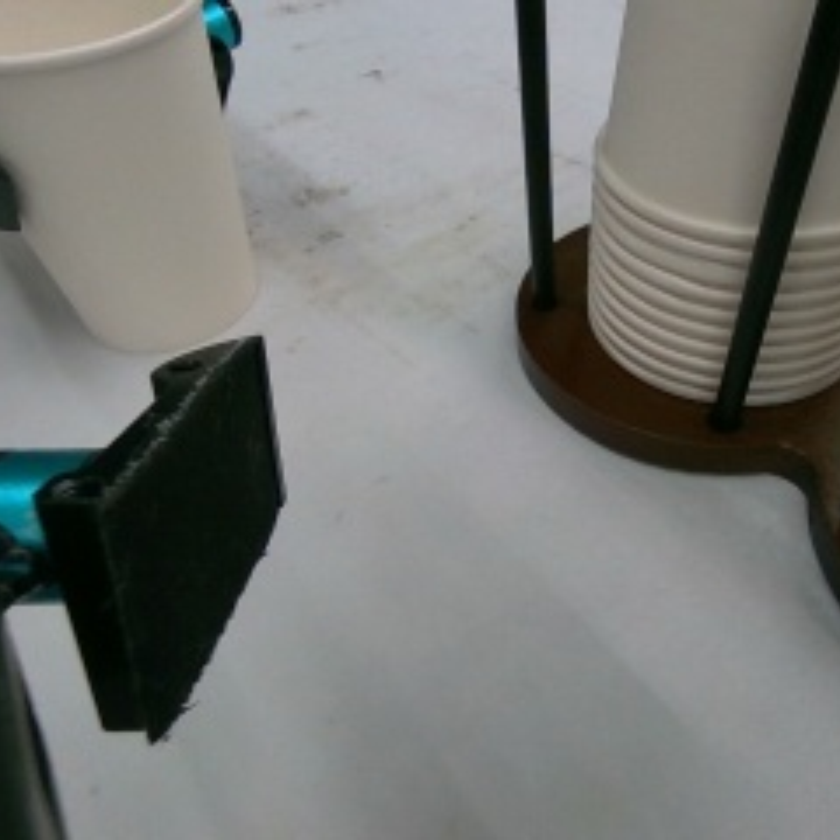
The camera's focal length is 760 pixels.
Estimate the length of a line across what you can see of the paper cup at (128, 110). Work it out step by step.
Physical size ≈ 5.7 cm
Edge pixels: (18, 192), (207, 53)
Size in the image = sqrt((207 - 18)^2 + (192 - 53)^2) = 235 px
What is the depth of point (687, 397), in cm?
19.0
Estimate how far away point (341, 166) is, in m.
0.306
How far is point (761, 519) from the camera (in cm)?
17.7
